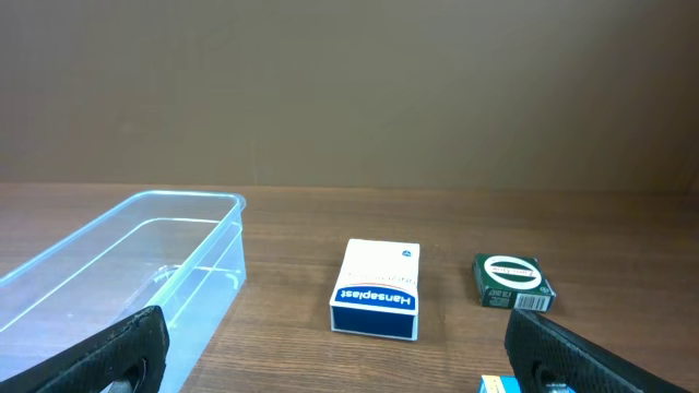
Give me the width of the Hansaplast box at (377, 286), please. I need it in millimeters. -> 78 millimeters
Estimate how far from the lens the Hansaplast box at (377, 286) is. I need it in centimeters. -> 33.1 centimeters
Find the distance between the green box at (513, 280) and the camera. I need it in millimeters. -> 356 millimeters
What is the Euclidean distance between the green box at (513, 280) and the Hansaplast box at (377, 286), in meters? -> 0.143 meters
